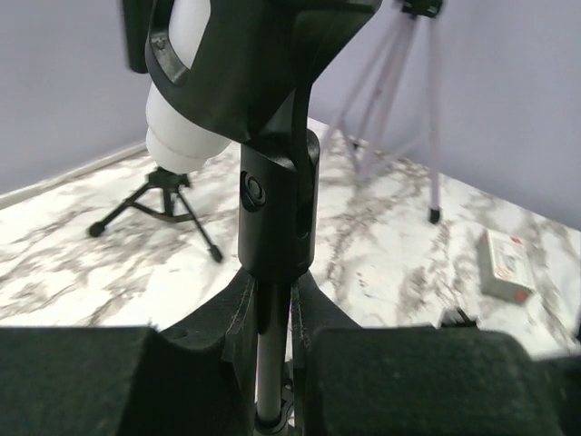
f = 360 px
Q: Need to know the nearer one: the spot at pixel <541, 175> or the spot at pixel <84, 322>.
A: The spot at pixel <84, 322> is in front.
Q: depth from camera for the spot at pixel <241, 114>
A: About 7.9 cm from the camera.
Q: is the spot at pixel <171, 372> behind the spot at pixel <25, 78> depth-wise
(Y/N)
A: N
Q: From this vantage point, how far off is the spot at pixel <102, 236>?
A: 46.0 cm or so.
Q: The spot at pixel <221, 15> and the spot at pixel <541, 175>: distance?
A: About 75.0 cm, straight-line.
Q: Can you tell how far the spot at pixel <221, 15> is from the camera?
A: Approximately 6.7 cm.
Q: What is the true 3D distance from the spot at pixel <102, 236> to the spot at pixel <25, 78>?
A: Estimated: 23.1 cm.
